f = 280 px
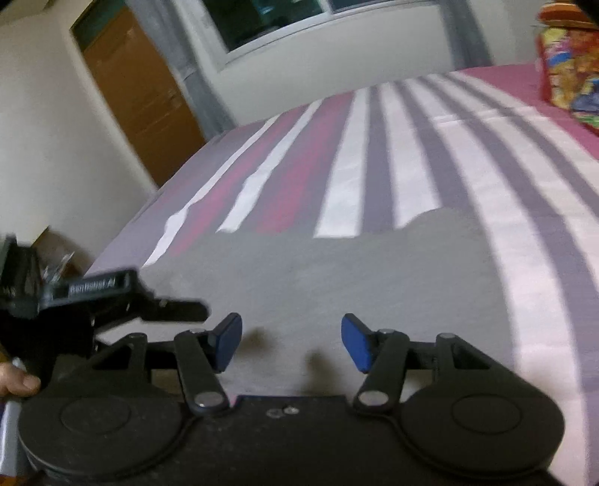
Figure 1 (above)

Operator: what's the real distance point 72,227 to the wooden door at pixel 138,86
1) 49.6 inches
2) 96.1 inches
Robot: 1
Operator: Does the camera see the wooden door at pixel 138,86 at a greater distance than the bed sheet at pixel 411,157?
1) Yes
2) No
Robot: 1
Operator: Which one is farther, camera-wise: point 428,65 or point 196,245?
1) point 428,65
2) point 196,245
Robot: 1
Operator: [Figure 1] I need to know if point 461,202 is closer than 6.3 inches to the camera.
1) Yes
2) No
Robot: 2
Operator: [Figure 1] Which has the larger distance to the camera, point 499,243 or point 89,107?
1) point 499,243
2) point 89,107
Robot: 2
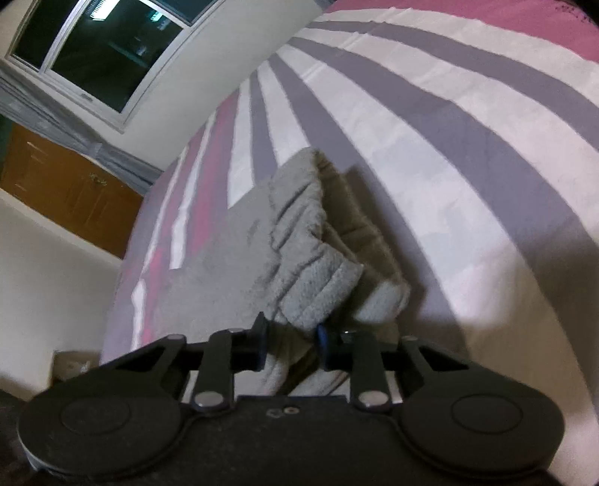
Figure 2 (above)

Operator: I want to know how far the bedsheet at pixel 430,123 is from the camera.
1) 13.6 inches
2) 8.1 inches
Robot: 2
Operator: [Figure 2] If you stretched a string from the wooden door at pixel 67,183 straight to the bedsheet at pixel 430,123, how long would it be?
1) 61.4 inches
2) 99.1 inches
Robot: 2
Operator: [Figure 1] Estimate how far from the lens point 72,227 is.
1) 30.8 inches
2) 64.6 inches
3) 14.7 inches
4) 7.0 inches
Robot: 2
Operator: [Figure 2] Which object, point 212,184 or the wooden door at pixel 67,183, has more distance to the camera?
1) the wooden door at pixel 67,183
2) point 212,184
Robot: 1
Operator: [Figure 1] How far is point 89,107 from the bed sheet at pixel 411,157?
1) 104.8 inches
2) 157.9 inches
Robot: 1
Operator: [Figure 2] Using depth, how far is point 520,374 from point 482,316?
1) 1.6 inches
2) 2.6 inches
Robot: 1
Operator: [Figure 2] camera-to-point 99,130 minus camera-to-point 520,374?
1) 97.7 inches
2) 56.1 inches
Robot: 2
